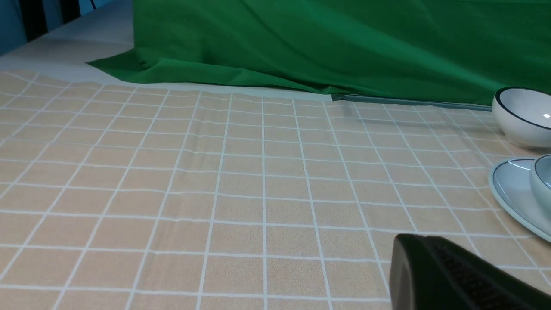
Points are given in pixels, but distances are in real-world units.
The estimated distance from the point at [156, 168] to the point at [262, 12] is 31.1 centimetres.
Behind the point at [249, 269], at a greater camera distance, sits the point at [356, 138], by 20.5 centimetres.
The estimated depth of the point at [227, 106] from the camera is 55.6 centimetres.
